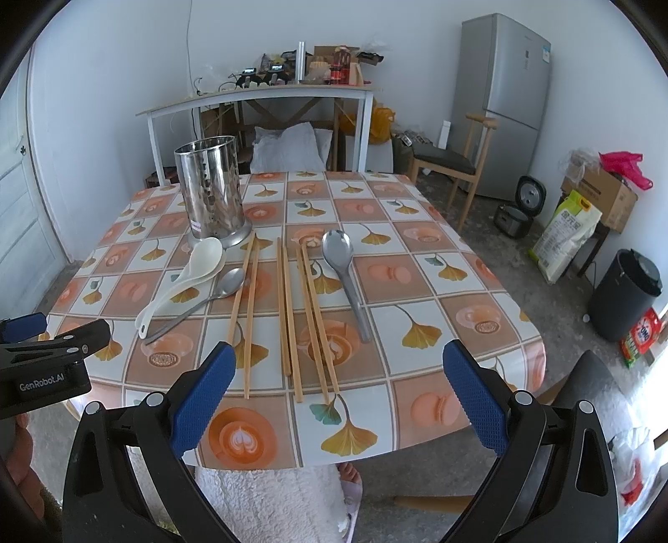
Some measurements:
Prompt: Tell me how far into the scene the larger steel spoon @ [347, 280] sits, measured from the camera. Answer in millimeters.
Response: 336

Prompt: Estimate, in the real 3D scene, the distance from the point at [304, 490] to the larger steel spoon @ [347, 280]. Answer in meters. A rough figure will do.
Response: 0.26

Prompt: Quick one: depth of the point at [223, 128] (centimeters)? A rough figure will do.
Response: 155

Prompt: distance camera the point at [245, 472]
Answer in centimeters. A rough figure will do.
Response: 18

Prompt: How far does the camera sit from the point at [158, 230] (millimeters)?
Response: 415

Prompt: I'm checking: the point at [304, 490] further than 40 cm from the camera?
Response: nope

